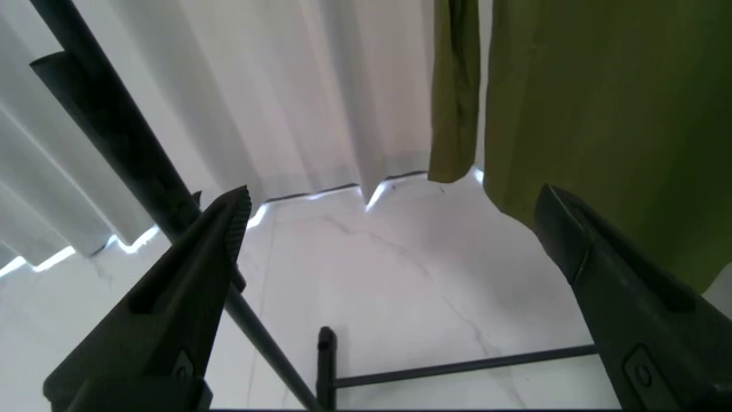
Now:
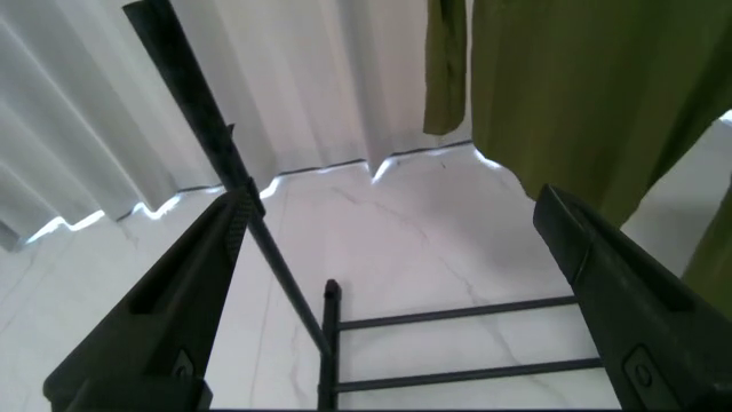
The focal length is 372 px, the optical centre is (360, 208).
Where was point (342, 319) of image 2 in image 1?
[338, 375]
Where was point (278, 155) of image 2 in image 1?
[264, 180]
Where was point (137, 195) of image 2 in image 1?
[110, 228]
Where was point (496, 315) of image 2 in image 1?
[510, 367]
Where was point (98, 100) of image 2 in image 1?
[61, 128]
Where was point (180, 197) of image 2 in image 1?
[158, 227]
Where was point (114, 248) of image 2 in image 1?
[85, 289]
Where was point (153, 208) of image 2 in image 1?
[128, 242]
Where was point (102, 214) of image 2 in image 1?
[71, 251]
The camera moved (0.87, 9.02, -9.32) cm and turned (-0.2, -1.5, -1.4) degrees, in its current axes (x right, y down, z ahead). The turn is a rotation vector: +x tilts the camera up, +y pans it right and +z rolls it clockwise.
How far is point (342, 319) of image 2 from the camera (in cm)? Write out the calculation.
Same point in image 1: (338, 375)
Lens distortion: small
With the camera's turn undone = (338, 375) rotated by (0.2, 1.5, 1.4) degrees = (344, 373)
Parallax in y = 373 − 319 = 54 px
Pixels from centre = 373 − 208 = 165 px
Depth = (focal length × move down − pixels from centre × move ahead) ÷ parallax = (372 × 9.02 − 165 × (-9.32)) ÷ 54 = (3355.44 − (-1537.8)) ÷ 54 = 4893.24 ÷ 54 = 90.6 cm
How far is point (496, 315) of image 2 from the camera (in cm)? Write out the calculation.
Same point in image 1: (510, 367)
Lens distortion: small
With the camera's turn undone = (510, 367) rotated by (0.2, 1.5, 1.4) degrees = (517, 371)
Parallax in y = 371 − 315 = 56 px
Pixels from centre = 371 − 208 = 163 px
Depth = (focal length × move down − pixels from centre × move ahead) ÷ parallax = (372 × 9.02 − 163 × (-9.32)) ÷ 56 = (3355.44 − (-1519.16)) ÷ 56 = 4874.6 ÷ 56 = 87.0 cm
